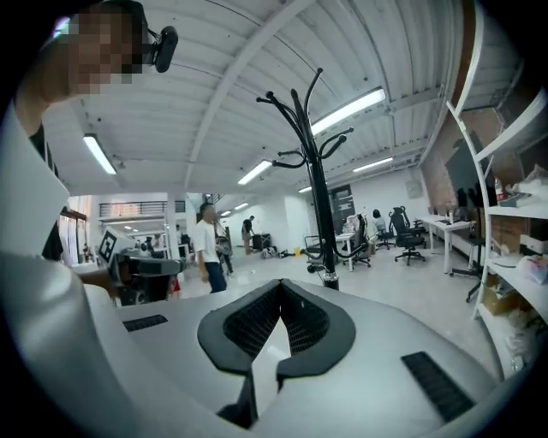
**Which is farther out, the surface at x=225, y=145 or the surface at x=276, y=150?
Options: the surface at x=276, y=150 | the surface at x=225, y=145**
the surface at x=276, y=150

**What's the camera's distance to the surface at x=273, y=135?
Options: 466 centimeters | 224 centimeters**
224 centimeters

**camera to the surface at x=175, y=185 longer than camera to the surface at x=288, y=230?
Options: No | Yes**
No

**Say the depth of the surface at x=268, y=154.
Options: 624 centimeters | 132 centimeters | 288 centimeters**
288 centimeters

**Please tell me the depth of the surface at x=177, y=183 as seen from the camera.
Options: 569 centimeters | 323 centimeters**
323 centimeters

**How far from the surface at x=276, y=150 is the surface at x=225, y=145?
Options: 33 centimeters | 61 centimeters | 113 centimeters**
113 centimeters

